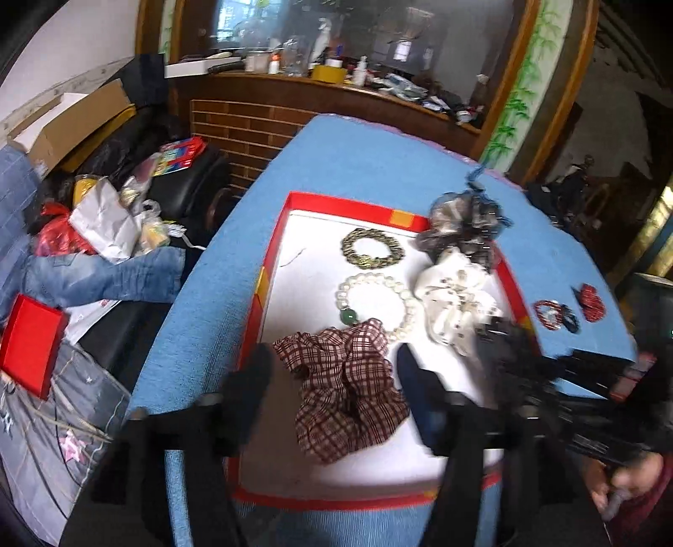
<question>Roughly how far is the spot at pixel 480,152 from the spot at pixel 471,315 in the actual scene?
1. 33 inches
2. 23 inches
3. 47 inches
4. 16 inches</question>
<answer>1</answer>
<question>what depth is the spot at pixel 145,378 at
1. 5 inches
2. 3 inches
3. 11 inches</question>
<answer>1</answer>
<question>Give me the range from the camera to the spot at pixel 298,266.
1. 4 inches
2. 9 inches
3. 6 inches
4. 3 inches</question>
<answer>2</answer>
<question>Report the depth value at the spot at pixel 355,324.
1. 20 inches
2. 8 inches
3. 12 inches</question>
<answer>2</answer>
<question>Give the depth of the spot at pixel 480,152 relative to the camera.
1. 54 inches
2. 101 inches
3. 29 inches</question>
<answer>3</answer>
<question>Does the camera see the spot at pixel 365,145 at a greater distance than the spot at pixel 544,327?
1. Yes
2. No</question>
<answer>1</answer>
